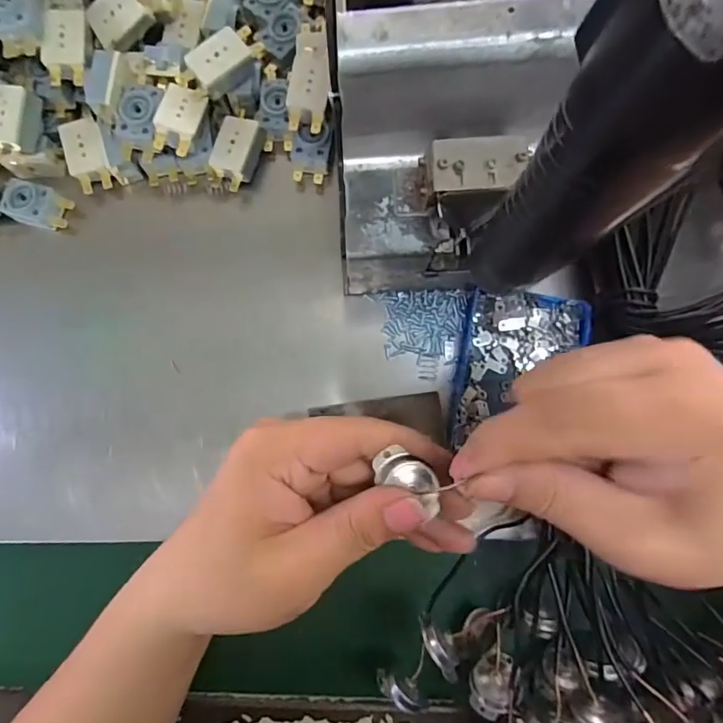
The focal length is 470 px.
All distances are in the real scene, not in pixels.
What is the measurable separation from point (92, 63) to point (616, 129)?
31.9cm

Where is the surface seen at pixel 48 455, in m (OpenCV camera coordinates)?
(-0.276, 0.082, 0.388)

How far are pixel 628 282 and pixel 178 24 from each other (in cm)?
34.8

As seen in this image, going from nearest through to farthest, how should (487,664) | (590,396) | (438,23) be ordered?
(590,396)
(438,23)
(487,664)

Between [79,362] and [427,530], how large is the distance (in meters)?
0.335

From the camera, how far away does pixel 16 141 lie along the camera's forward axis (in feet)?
0.946

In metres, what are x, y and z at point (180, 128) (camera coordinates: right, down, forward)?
(-0.117, -0.150, 0.287)

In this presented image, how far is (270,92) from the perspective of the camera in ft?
1.044

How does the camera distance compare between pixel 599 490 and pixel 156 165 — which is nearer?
pixel 599 490

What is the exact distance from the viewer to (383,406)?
283 mm

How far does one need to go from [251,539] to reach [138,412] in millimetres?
277

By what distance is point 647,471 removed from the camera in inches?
6.31

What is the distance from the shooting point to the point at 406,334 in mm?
312

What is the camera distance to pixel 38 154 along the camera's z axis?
0.992ft

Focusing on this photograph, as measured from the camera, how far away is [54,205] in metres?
0.314

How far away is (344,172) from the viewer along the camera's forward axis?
9.63 inches

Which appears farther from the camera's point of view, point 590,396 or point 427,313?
point 427,313

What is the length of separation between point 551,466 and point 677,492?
3.6cm

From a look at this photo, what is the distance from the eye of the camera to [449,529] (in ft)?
0.677

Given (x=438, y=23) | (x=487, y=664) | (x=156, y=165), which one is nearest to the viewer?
(x=438, y=23)

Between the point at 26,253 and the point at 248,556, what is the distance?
0.318 meters

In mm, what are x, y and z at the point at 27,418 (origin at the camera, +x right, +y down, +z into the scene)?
(-289, 49, 378)

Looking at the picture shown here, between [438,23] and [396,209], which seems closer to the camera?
[438,23]
